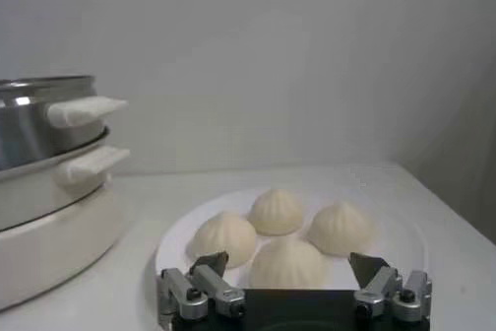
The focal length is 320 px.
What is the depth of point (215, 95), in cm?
67.2
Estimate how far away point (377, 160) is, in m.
0.754
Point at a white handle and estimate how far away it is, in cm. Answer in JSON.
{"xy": [77, 112], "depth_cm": 32.1}
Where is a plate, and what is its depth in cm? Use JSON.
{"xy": [399, 244], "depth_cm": 39.8}
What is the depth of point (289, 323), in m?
0.139
